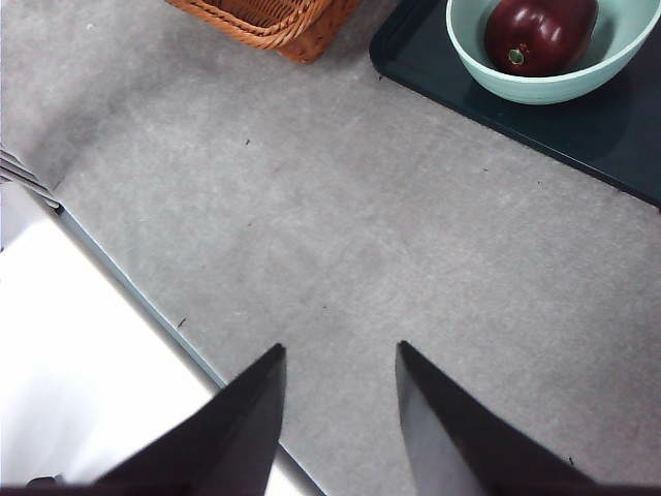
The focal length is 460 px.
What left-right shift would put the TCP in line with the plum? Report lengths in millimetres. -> 119 mm right
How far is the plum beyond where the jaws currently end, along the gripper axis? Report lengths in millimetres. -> Approximately 201 mm
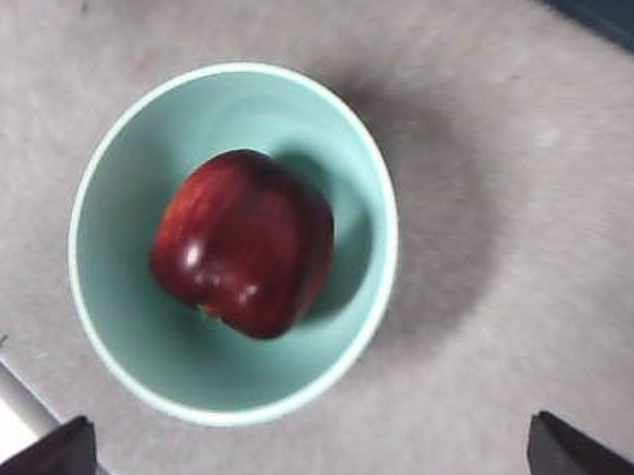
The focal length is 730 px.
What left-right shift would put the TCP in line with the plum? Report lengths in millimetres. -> 24 mm left
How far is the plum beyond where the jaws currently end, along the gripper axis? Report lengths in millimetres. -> Approximately 130 mm
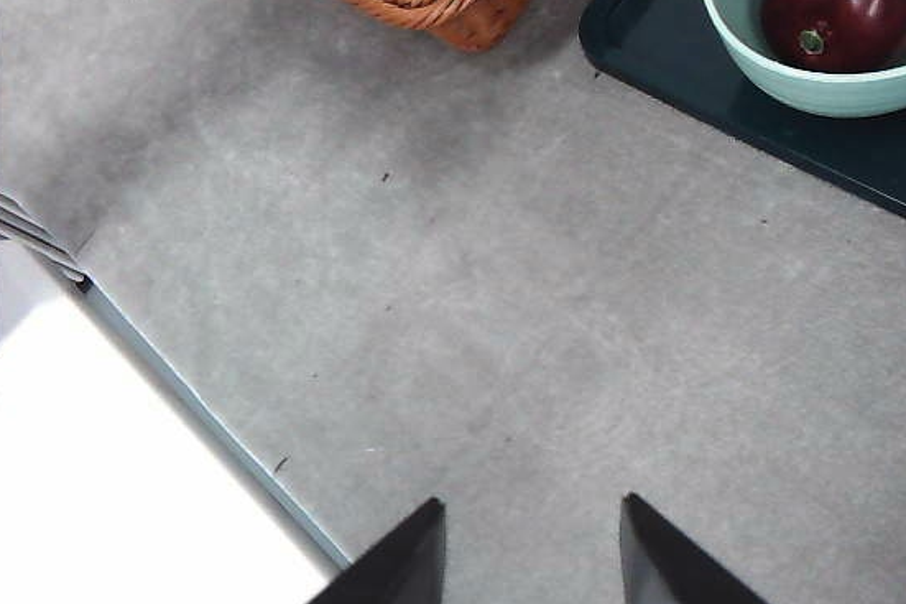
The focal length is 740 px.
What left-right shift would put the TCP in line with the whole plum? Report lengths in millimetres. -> 119 mm right
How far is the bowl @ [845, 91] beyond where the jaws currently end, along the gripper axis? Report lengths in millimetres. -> Approximately 177 mm
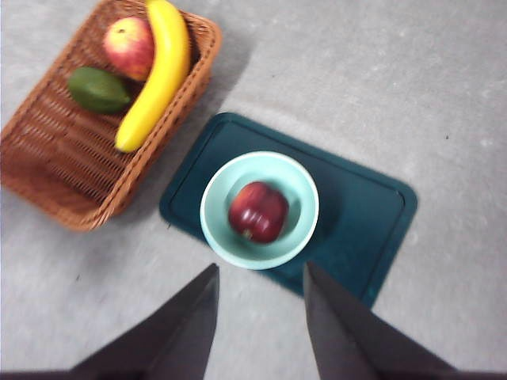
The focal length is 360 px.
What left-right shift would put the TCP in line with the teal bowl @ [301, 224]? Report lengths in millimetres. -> 43 mm right
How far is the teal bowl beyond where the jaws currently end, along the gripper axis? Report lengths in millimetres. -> Approximately 229 mm
